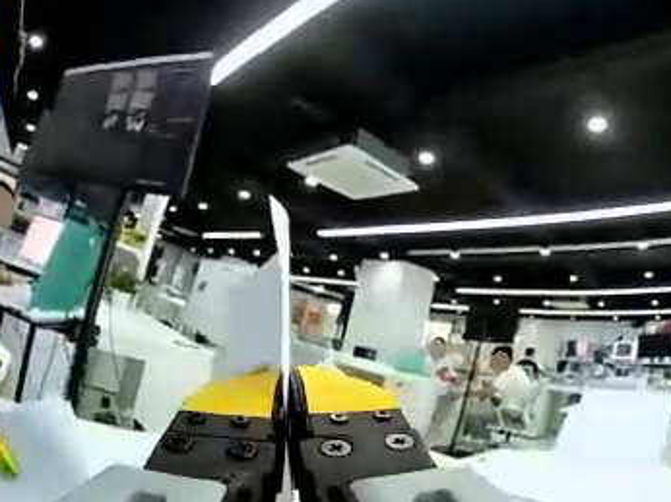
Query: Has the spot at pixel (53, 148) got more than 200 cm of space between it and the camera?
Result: no
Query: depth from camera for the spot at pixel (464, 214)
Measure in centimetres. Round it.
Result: 468
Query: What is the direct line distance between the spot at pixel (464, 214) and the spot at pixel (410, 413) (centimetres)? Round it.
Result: 238
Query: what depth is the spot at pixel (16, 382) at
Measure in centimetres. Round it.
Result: 141
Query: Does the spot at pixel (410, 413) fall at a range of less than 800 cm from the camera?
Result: yes
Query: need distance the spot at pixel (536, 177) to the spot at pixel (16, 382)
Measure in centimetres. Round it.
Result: 423
